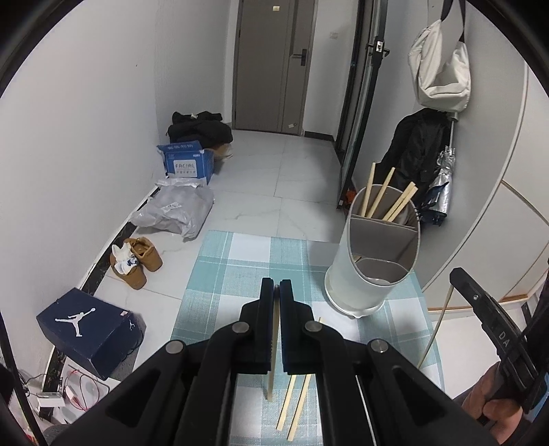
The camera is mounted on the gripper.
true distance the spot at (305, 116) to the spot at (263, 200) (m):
1.56
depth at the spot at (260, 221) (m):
1.12
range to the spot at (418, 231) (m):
0.24
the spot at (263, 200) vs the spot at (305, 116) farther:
spot at (305, 116)
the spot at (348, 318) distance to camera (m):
0.30
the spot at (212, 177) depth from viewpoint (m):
1.43
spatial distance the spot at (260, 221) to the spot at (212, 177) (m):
0.59
